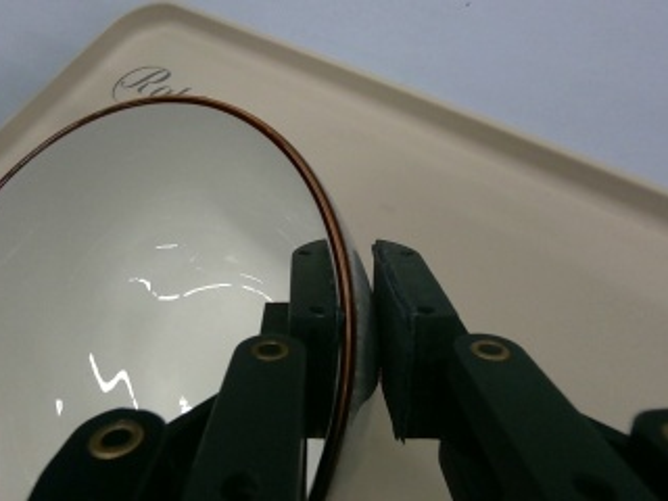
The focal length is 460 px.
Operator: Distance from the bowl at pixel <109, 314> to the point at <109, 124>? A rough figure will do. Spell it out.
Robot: Seventy-one millimetres
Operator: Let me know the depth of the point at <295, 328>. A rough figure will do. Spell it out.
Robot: Seventy-five millimetres
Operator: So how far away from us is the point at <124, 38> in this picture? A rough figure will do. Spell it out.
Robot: Two hundred seventy-four millimetres
